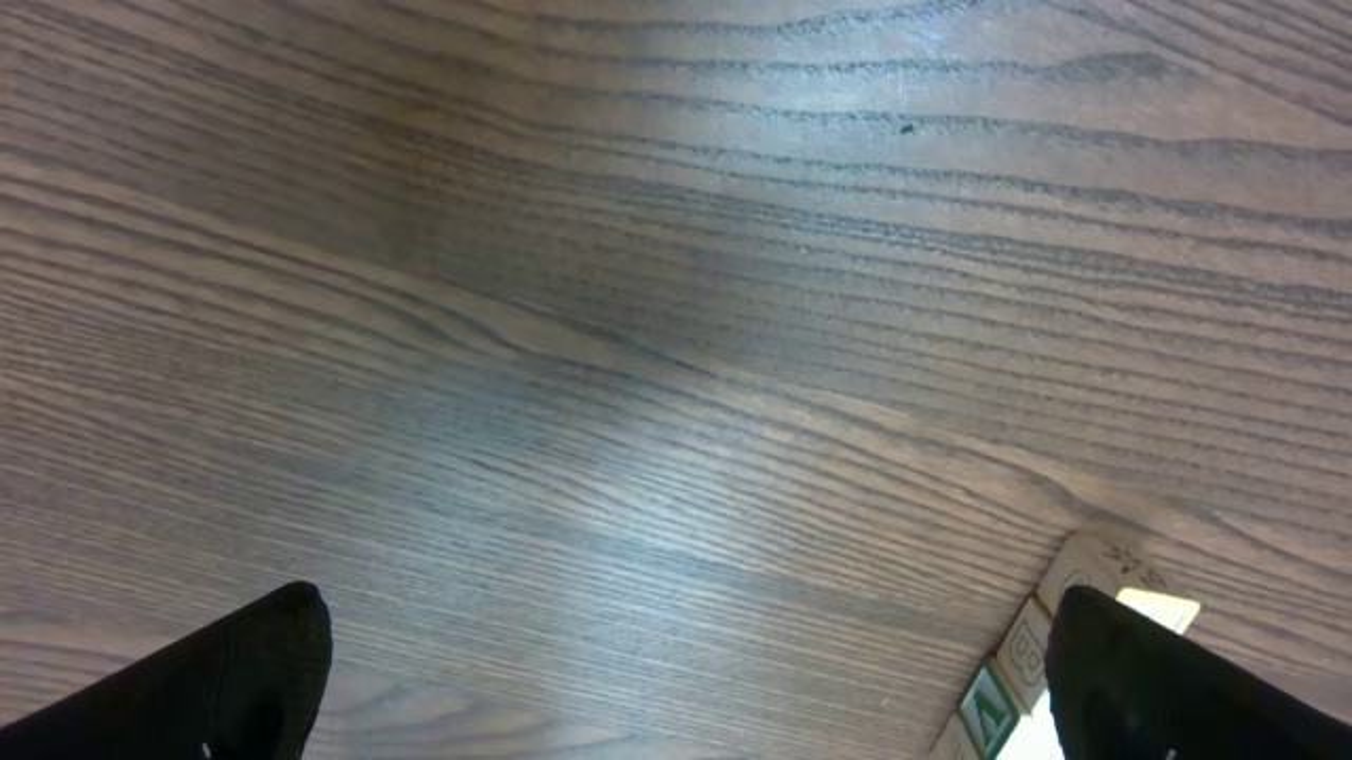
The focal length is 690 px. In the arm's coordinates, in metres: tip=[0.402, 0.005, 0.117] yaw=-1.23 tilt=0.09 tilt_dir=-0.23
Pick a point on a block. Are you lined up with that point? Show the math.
Block: pixel (1095, 562)
Where the gripper would land: (657, 342)
Gap right in the image ~ 0.148 m
Gap up in the image ~ -0.076 m
Image right, in the arm's axes = (cos(yaw), sin(yaw)) = (cos(-1.23), sin(-1.23)) = (0.334, -0.942)
Image up, in the arm's axes = (-sin(yaw), cos(yaw)) = (0.942, 0.334)
Move = gap right * image right + gap up * image up = 0.148 * (0.334, -0.942) + (-0.076) * (0.942, 0.334) = (-0.022, -0.165) m
Target = tip + move = (0.402, 0.005) + (-0.022, -0.165) = (0.380, -0.160) m
Distance to move = sqrt((-0.022)**2 + (-0.165)**2) = 0.166 m
Lined up (within 0.02 m)? 0.166 >= 0.02, so no
